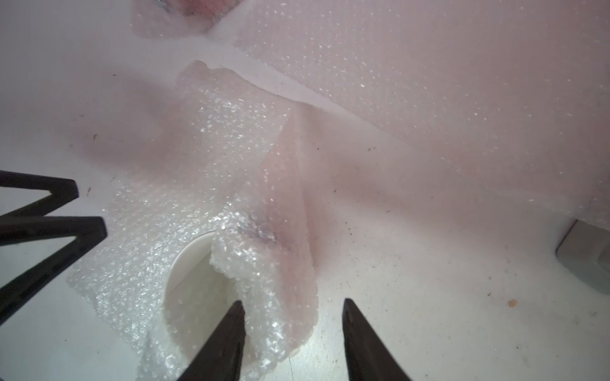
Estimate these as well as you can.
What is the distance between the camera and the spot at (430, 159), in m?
I'd say 0.220 m.
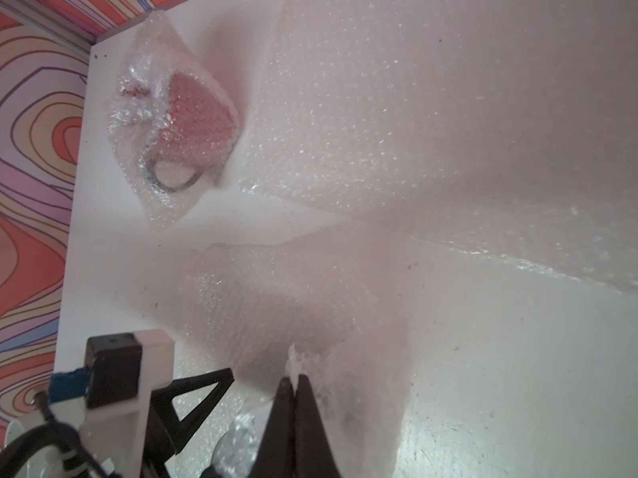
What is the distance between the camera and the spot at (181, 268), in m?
I'd say 0.334 m.
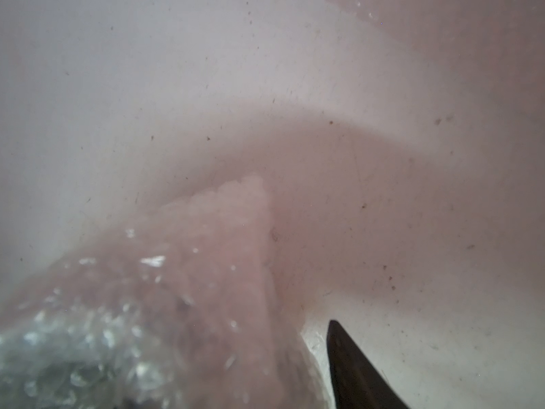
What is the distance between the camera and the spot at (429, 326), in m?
I'd say 0.127 m.
